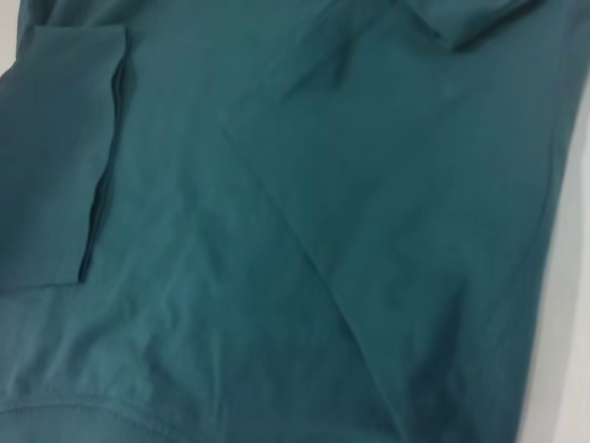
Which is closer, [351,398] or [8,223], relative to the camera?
[351,398]

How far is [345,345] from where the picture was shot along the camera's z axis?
0.258m

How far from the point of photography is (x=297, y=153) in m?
0.312

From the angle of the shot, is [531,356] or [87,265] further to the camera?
[87,265]

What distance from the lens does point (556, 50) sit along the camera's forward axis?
0.273 meters

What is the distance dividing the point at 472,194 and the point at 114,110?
245 millimetres

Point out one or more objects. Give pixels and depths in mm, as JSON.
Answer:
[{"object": "shirt", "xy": [278, 233], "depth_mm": 296}, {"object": "folded sleeve", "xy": [56, 148], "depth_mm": 390}]

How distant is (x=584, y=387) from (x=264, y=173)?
184 mm

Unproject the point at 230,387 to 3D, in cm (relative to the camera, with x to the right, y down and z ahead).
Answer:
(-3.0, 7.9, 27.1)

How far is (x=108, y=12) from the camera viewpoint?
1.402 feet

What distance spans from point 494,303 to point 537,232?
36 mm

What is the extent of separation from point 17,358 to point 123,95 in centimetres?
17.8

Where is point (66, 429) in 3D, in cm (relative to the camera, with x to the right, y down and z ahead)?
(-11.8, 10.7, 29.9)

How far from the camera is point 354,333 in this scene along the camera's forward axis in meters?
0.258

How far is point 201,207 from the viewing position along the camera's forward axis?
1.068 feet

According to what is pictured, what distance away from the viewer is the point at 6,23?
0.513 m

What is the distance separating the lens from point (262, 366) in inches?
10.64

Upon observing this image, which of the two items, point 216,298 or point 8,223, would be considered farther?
point 8,223
